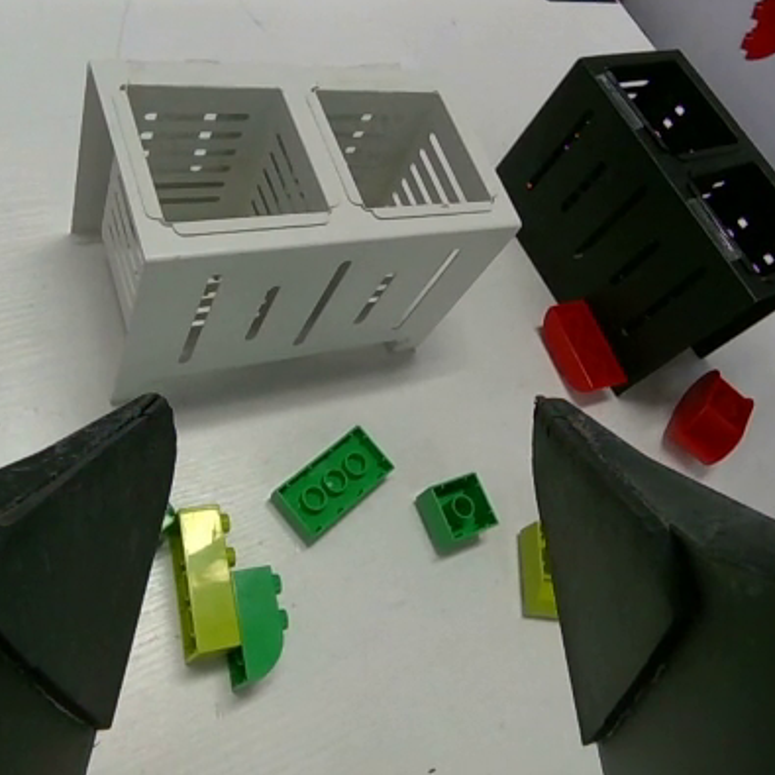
Input: Cutting the print down the middle and keeping only the right piece, would you still have most of the black box seen at (660, 220)?
Output: yes
Input: Suppose the black box seen at (660, 220) gets bumped leftward in the photo. Does that move it toward the centre?
Output: yes
